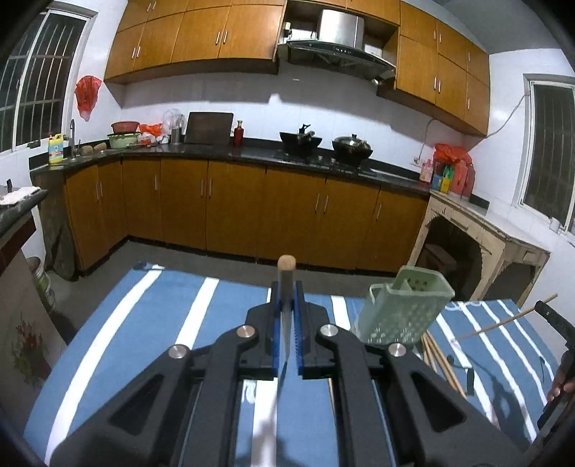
3D distance between the point at (200, 205) and the point at (136, 236) (feet)	2.4
depth reading for the point at (257, 63) (feet)	4.2
range the point at (151, 222) to the point at (257, 63) (feet)	4.8
the point at (453, 215) camera distance (feet)	3.5
farthest of the point at (362, 411) and the point at (136, 236)	point at (136, 236)
camera-to-point at (107, 191) distance (feet)	3.9
the point at (200, 205) distance from lens (feet)	4.7
the point at (151, 222) distance from viewpoint (feet)	4.9
